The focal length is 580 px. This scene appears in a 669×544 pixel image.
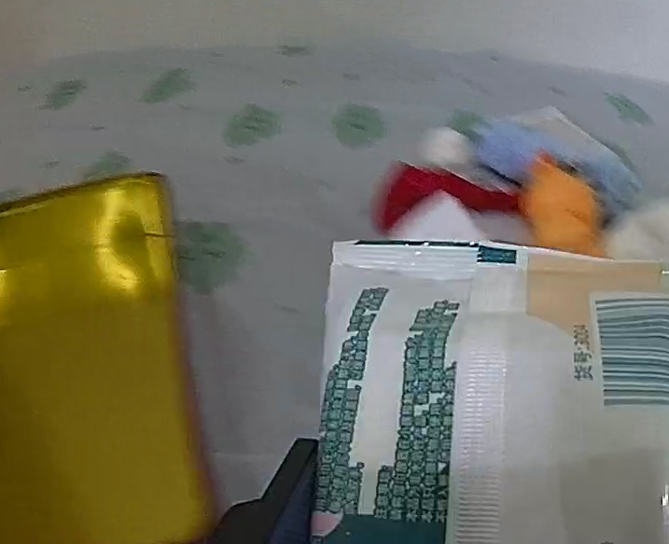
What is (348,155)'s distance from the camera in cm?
44.7

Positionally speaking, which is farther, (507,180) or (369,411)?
(507,180)

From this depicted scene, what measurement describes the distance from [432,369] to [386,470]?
0.067 feet

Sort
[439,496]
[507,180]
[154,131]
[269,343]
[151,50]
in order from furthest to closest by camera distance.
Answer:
[151,50] → [154,131] → [507,180] → [269,343] → [439,496]

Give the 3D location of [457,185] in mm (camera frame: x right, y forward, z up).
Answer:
(76, 353, 55)

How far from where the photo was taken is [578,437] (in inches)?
3.43

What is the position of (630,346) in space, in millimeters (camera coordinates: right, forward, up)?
(53, 94, -14)

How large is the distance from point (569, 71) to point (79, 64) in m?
0.578

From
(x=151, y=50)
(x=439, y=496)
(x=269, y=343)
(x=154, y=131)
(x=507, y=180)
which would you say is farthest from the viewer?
(x=151, y=50)

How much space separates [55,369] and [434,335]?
0.267 meters

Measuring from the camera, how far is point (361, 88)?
53.3 centimetres

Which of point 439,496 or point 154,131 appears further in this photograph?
point 154,131

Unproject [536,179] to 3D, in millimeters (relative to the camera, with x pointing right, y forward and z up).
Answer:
(124, 339, 59)

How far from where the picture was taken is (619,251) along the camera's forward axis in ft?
1.049

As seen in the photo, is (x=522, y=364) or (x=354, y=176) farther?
(x=354, y=176)

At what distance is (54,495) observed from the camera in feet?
0.788

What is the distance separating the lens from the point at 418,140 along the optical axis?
1.521ft

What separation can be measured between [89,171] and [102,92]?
15.6 centimetres

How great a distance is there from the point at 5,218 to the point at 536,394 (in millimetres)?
349

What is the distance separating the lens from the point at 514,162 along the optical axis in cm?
37.8

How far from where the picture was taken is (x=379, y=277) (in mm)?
119

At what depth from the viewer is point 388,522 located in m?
0.091

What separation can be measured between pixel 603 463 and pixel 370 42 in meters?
0.590
